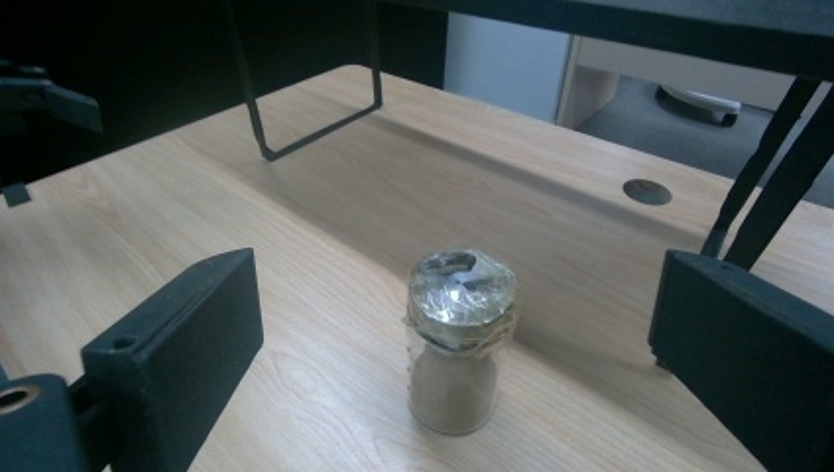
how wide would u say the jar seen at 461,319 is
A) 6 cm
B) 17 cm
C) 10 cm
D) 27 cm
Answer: A)
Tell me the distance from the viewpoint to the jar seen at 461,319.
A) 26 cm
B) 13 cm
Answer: A)
